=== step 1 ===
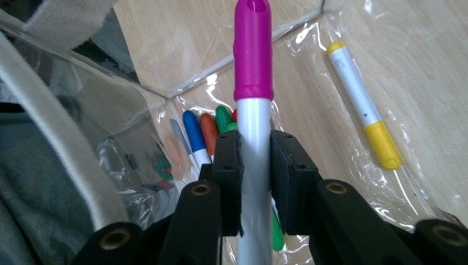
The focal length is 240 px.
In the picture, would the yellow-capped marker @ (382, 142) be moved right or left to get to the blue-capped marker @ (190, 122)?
left
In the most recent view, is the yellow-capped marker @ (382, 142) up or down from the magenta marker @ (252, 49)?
down
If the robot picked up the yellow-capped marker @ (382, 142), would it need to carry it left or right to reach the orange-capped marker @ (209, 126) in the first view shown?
left
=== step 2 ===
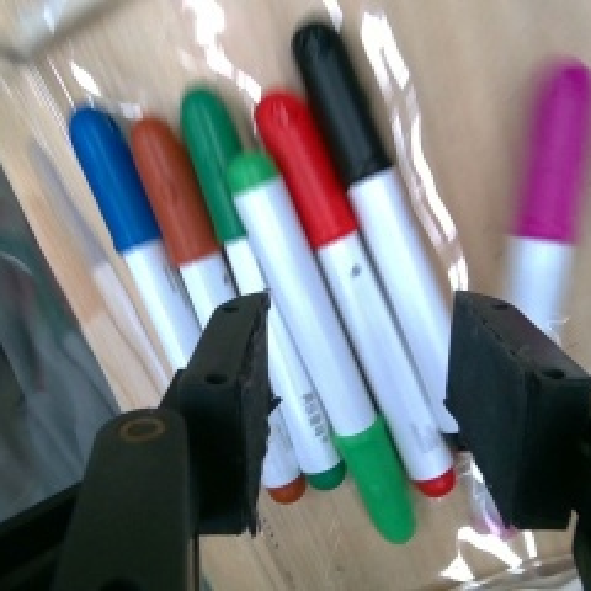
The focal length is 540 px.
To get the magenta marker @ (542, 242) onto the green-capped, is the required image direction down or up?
up
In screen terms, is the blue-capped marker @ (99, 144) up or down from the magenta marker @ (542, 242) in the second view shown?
up
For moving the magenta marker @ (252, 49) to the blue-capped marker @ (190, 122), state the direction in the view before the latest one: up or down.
down
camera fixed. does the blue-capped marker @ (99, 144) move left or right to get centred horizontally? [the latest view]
right
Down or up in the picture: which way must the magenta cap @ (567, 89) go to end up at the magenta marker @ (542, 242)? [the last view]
down
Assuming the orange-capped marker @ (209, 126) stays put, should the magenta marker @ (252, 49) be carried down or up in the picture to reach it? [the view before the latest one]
down
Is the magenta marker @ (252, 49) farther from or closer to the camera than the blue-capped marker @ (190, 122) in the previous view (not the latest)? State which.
closer
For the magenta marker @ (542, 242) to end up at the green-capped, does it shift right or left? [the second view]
left
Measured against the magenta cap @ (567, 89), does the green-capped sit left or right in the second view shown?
left
